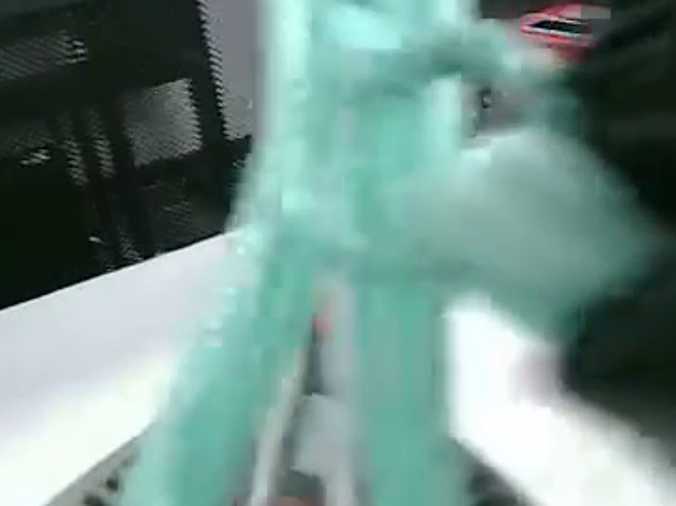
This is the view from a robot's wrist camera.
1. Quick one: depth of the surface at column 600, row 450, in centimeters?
Its depth is about 33.4 centimeters.
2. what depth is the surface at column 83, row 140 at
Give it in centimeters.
About 51.2 centimeters from the camera.
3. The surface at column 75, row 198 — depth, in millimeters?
Its depth is about 540 millimeters.
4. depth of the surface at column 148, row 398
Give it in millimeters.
Somewhere near 394 millimeters.
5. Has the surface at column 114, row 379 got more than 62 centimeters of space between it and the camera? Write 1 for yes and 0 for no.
0
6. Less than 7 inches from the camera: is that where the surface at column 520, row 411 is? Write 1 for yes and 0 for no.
0
